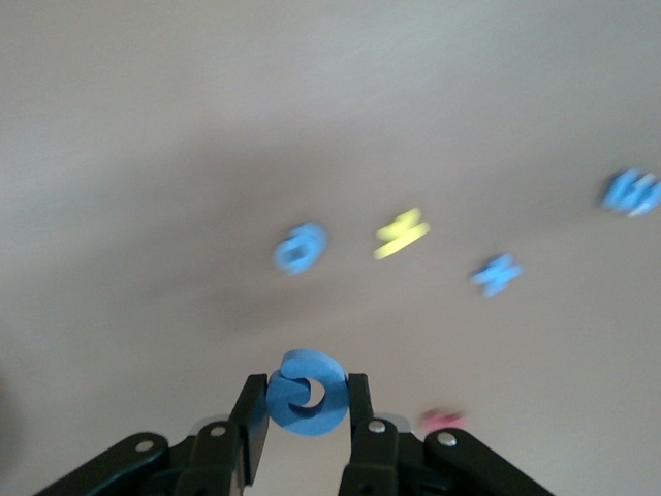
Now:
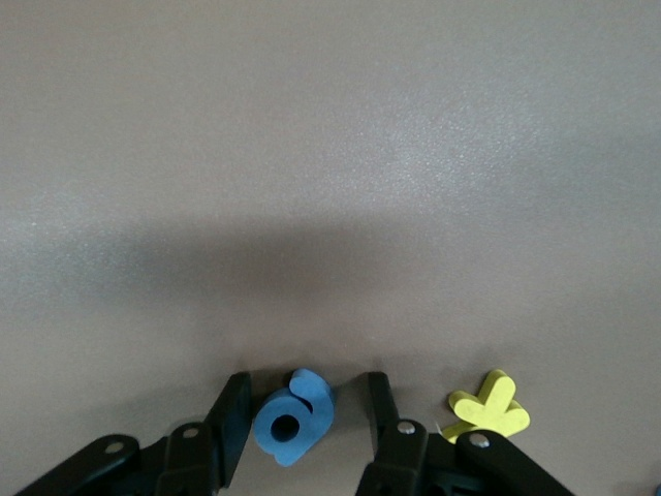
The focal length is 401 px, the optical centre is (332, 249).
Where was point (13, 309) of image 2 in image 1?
[141, 213]
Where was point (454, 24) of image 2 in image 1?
[359, 18]
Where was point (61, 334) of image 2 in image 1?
[169, 223]
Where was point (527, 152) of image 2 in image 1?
[407, 88]
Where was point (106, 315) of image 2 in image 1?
[192, 210]
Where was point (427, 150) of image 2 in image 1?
[352, 94]
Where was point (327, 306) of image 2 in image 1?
[310, 188]
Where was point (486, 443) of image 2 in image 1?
on the gripper
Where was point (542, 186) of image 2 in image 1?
[417, 107]
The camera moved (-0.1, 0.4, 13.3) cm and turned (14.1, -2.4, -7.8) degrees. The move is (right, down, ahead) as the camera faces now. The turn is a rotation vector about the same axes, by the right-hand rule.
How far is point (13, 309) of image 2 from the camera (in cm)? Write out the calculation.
In image 1: (141, 213)
Lens distortion: small
With the camera's turn undone = (141, 213) rotated by (-14.1, 2.4, 7.8) degrees = (161, 288)
Shift in x = 161 - 13 = 148 px
Pixels from centre = 161 - 332 = -171 px
Depth = (focal length * move right - pixels from centre * move ahead) / shift = (401 * (-0.1) - (-171) * 13.3) / 148 = (-40.1 - (-2274.3)) / 148 = 2234.2 / 148 = 15.1 cm
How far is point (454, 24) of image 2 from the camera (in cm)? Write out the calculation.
In image 1: (359, 18)
Lens distortion: small
With the camera's turn undone = (359, 18) rotated by (-14.1, 2.4, 7.8) degrees = (394, 140)
Shift in y = 140 - 24 = 116 px
Pixels from centre = 140 - 249 = -109 px
Depth = (focal length * move down - pixels from centre * move ahead) / shift = (401 * 0.4 - (-109) * 13.3) / 116 = (160.4 - (-1449.7)) / 116 = 1610.1 / 116 = 13.9 cm
